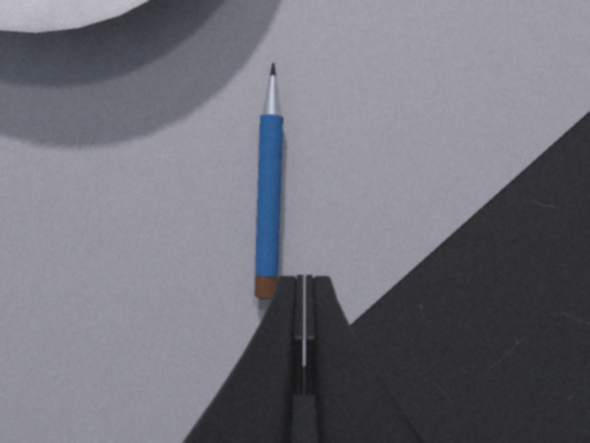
How much is the distance from the spot at pixel <89, 81> to the pen at <269, 192>?
1: 9.7 centimetres 2: 2.2 centimetres 3: 4.6 centimetres
1
Report the depth value at the pen at <269, 192>.
1: 77.3 centimetres 2: 36.1 centimetres 3: 16.8 centimetres
3
How far into the scene is the spot at pixel <144, 118>, counting from the camera?
1: 74.0 centimetres 2: 8.8 centimetres 3: 36.4 centimetres 4: 17.9 centimetres
4
